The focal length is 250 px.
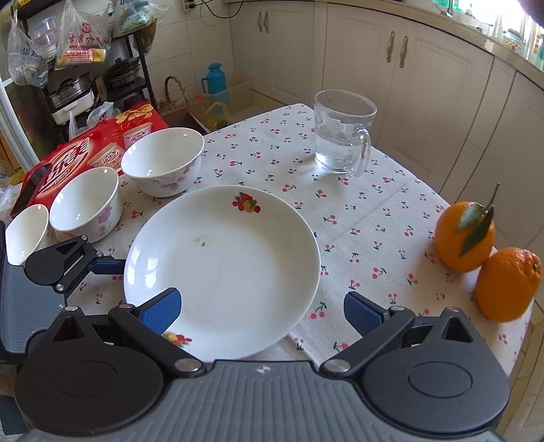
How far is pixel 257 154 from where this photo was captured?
1.179ft

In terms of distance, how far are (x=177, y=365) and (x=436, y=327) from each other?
0.084 m

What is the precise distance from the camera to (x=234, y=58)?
151.4 cm

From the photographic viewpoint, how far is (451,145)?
0.726 meters

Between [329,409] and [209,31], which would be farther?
[209,31]

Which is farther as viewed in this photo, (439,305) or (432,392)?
(439,305)

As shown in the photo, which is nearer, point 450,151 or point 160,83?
point 450,151

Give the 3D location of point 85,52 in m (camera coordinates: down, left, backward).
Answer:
(-0.802, 0.784, -0.685)

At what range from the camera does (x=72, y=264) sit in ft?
0.630

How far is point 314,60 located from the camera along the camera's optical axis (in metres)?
1.035

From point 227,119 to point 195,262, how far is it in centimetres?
126.3

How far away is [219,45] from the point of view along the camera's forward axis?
138.3 cm

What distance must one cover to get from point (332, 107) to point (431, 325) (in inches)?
11.84

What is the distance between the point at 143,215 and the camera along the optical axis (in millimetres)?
297

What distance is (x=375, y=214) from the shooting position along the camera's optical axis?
0.286 metres

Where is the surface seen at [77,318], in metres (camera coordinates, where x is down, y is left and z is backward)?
(0.030, 0.066, -0.069)

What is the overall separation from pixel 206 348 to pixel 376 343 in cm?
15.6
